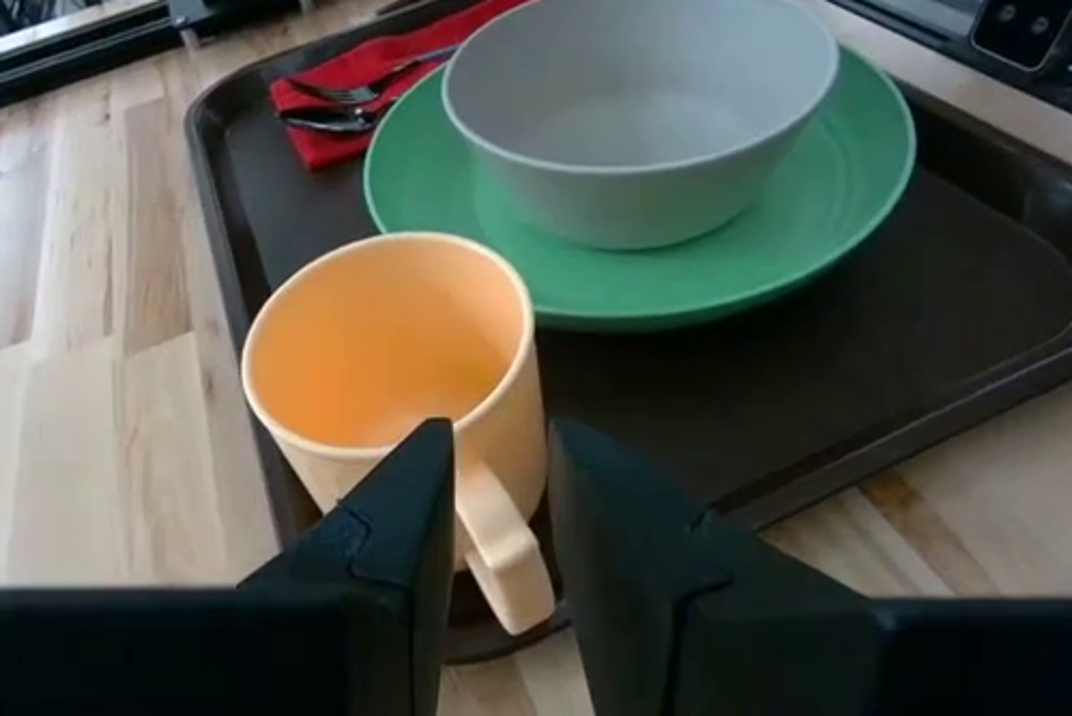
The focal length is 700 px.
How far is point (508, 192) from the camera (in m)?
0.318
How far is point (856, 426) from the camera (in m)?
0.257
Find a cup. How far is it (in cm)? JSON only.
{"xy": [392, 332], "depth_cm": 25.1}
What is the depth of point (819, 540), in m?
0.231
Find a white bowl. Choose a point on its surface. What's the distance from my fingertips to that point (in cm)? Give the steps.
Where the fingertips would meet: at (512, 457), depth ≈ 11.0 cm
White bowl: at (636, 91), depth ≈ 39.1 cm
Forward = object depth − fingertip depth = 39.1 − 11.0 = 28.1 cm
Right of the fingertips ≈ 9.7 cm
Down from the fingertips ≈ -15.7 cm
Straight-line distance = √(forward² + right² + down²) = √(28.1² + 9.7² + (-15.7)²) = 33.6 cm
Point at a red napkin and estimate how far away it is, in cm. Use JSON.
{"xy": [359, 67], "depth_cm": 49.8}
